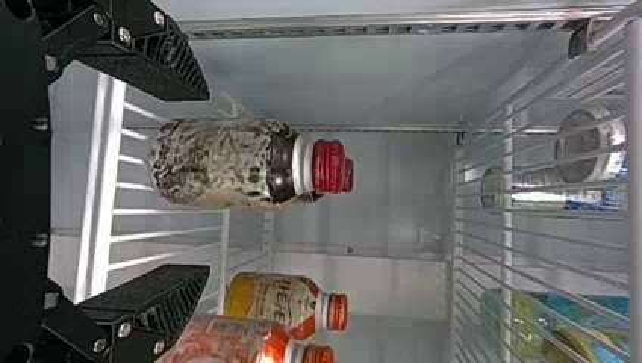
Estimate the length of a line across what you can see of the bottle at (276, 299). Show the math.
Real size ≈ 12.7 cm
Edges: (232, 284), (345, 323)
Size in pixels = √((345 − 232)² + (323 − 284)²) = 120 px
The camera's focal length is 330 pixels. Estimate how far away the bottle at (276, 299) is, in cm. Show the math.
Distance from the camera = focal length × real size / size in pixels = 330 × 12.7 / 120 = 34.9 cm
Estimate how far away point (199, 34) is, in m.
0.226
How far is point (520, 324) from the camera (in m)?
0.298
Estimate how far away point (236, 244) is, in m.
0.470
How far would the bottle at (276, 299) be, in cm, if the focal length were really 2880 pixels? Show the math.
Distance from the camera = focal length × real size / size in pixels = 2880 × 12.7 / 120 = 304.8 cm
